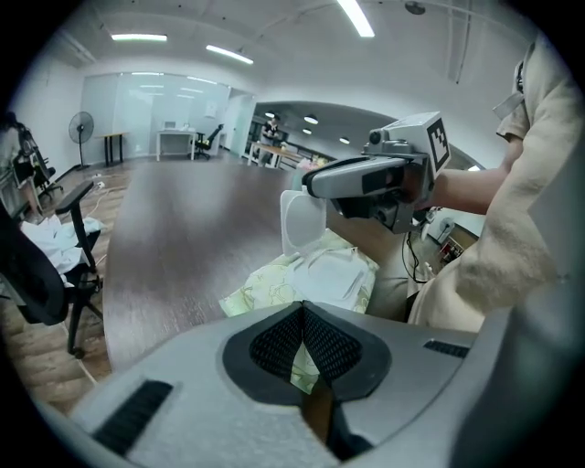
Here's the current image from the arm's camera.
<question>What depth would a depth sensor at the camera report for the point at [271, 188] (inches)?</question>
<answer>18.2 inches</answer>
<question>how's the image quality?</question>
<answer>a bit soft, with fisheye distortion and dark corners</answer>
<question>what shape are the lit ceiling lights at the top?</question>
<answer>long thin bars</answer>
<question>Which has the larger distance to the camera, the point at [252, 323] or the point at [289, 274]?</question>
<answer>the point at [289, 274]</answer>
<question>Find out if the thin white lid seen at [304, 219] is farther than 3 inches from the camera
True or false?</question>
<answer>true</answer>
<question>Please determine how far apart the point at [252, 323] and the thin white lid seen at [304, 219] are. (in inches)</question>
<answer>4.0 inches</answer>
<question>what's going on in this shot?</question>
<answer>A handheld gripper on the right holds a thin, translucent white piece over a pile of similar pieces on a green patterned sheet, on a dark table in a large office-like room.</answer>
